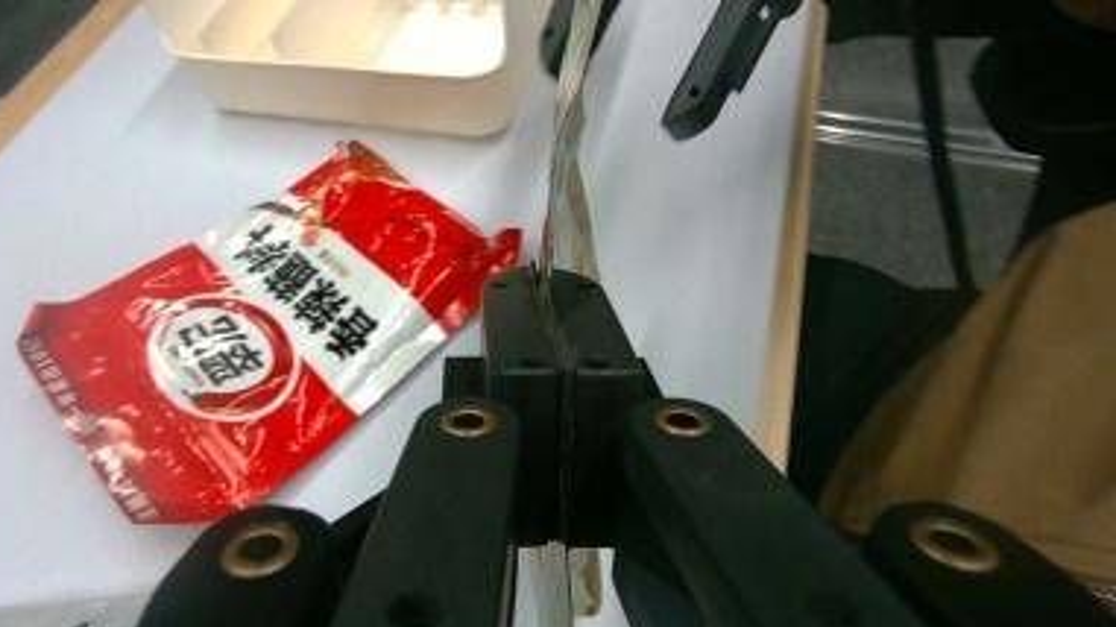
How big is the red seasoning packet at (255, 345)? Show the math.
Physical size ≈ 20.8 cm
Edges: (77, 440), (476, 229)
Apparent size = √((476 - 77)² + (440 - 229)²) = 451 px
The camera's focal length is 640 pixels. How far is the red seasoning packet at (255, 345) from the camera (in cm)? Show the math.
Depth = focal length · physical size / apparent size = 640 · 20.8 / 451 = 29.5 cm
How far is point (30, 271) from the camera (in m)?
0.373
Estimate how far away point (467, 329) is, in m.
0.320
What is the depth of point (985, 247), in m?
1.085
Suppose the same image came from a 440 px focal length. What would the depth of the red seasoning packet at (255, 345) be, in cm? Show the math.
Depth = focal length · physical size / apparent size = 440 · 20.8 / 451 = 20.3 cm
